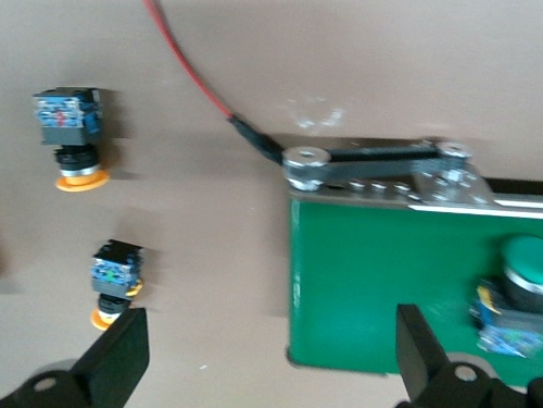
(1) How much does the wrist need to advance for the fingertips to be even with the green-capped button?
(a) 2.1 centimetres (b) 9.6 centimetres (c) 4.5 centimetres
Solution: (b)
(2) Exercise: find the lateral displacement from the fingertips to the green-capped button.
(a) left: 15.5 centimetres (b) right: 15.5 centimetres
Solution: (b)
